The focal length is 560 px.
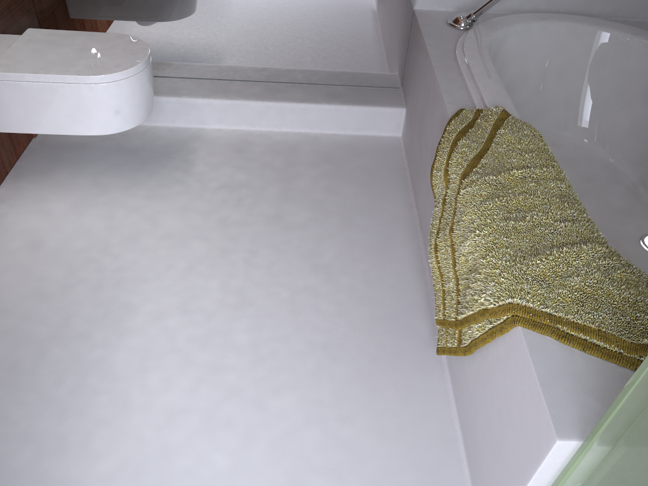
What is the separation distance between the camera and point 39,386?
1380 mm

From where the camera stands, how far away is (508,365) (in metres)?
1.06

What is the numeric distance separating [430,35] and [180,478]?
5.28ft

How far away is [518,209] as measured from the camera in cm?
120

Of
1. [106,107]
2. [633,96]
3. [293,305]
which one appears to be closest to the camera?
[293,305]

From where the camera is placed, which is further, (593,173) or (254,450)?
(593,173)

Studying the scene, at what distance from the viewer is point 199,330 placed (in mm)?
1533

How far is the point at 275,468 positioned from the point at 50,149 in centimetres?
153

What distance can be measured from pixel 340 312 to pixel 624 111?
136 cm

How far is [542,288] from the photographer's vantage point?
3.43 ft

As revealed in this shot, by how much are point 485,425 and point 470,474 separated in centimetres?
16

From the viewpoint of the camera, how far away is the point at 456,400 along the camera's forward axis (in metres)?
1.39

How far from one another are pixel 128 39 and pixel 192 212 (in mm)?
603

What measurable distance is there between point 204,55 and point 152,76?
18.9 inches

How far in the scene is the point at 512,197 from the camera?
3.98ft

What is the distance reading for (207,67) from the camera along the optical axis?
7.50 feet

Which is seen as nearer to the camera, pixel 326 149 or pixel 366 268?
pixel 366 268

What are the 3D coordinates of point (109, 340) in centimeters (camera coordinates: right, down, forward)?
(-57, 26, 149)

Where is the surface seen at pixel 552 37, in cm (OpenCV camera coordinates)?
(84, -76, 207)

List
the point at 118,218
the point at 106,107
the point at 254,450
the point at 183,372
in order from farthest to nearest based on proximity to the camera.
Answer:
the point at 118,218 → the point at 106,107 → the point at 183,372 → the point at 254,450

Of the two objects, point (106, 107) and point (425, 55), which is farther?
point (425, 55)

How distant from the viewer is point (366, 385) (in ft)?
4.70

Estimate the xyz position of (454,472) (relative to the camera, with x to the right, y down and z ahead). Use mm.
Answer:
(297, 522, 1277)
